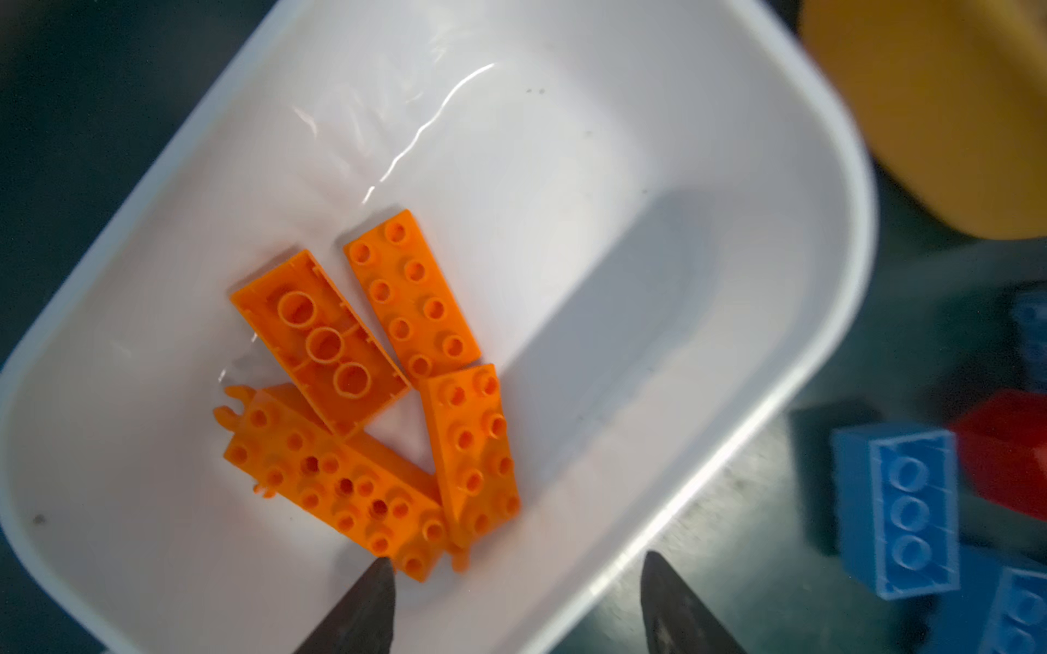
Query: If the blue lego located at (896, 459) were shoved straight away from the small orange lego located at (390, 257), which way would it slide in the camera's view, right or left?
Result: right
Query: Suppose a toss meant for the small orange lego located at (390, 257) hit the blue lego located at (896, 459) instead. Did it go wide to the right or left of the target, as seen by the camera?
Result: right
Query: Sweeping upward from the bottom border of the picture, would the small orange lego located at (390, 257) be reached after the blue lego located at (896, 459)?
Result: yes
